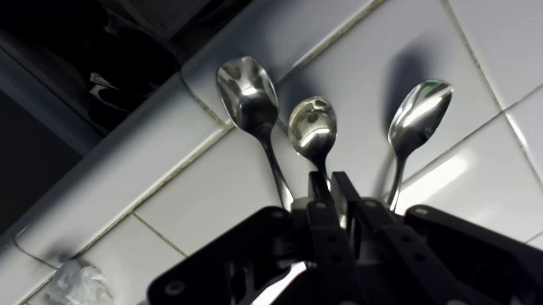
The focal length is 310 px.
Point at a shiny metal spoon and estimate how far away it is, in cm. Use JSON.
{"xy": [312, 121], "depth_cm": 18.2}
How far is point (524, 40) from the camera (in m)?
0.184
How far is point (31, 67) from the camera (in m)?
0.296
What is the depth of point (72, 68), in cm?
32.9
